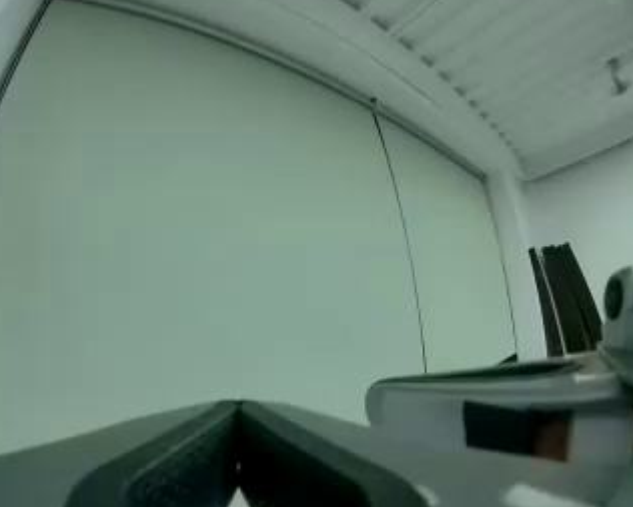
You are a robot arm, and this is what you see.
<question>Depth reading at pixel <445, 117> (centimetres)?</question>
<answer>about 191.2 cm</answer>
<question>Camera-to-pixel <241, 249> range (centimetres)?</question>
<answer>about 81.8 cm</answer>
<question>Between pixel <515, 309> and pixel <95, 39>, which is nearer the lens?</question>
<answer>pixel <95, 39></answer>
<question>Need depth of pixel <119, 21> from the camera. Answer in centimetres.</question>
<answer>about 75.8 cm</answer>
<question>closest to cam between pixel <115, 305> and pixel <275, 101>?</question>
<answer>pixel <115, 305></answer>
